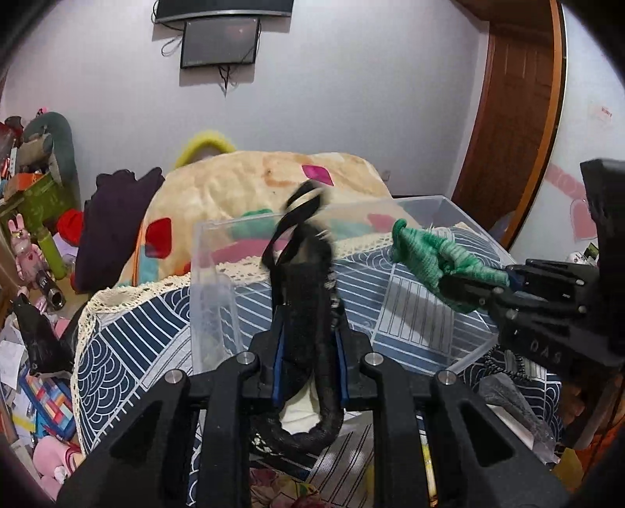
The point at (399, 279) sits 24.0 centimetres from the camera.
Of the pair the point at (448, 271) and the point at (394, 90), the one farther out is the point at (394, 90).
Between the point at (427, 96) and the point at (153, 324), the nearer to the camera turns out to be the point at (153, 324).
In this image, the depth of the point at (415, 185) is roughly 195.9 centimetres.
Judging by eye, the point at (210, 200) is 52.2 centimetres from the camera.
As the crow flies, the point at (394, 90) to the point at (153, 324) is 180.1 centimetres.
